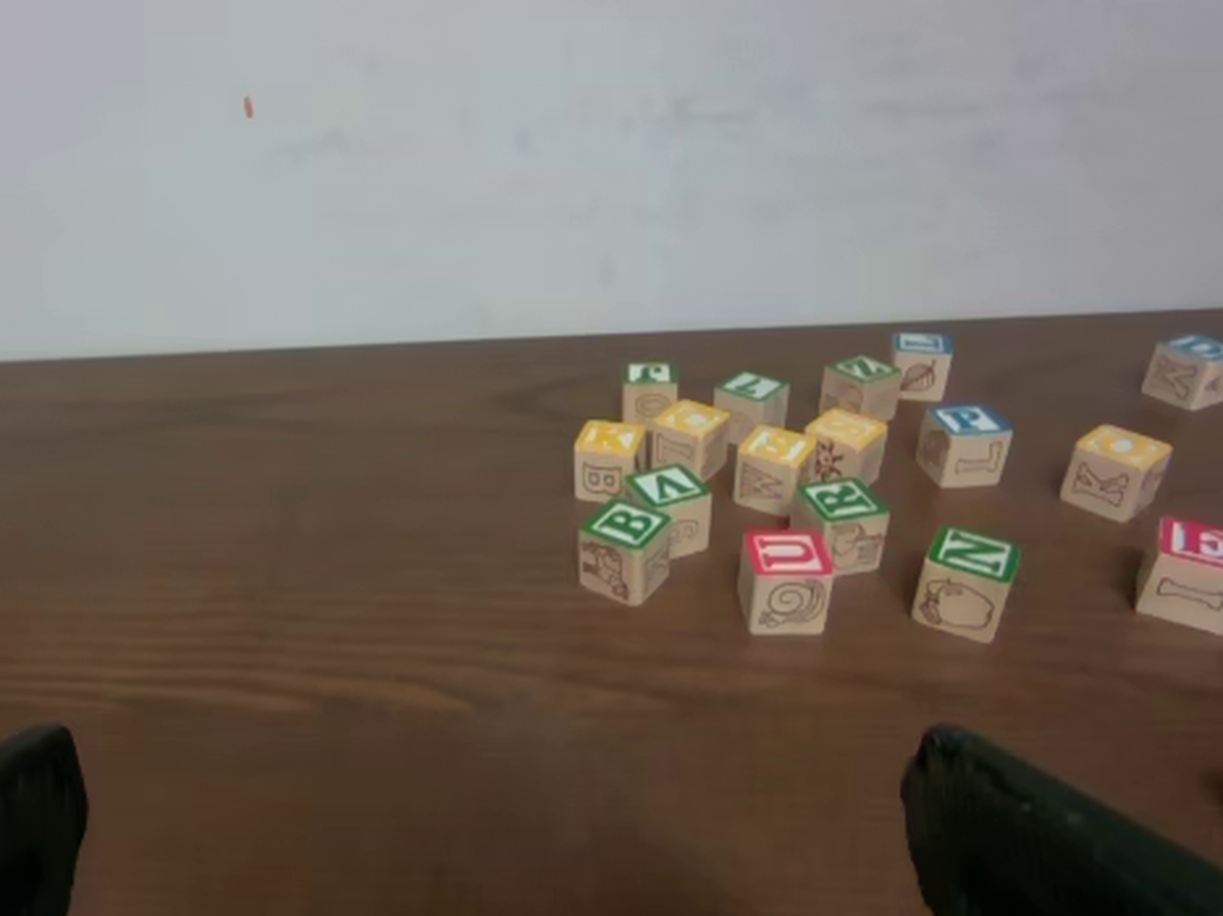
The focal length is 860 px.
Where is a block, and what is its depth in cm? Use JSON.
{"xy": [1119, 468], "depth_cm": 37.7}
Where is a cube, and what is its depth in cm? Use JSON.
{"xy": [1200, 573], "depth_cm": 31.5}
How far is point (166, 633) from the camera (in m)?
0.369
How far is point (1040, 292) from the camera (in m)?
0.581
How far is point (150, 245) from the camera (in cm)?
60.7
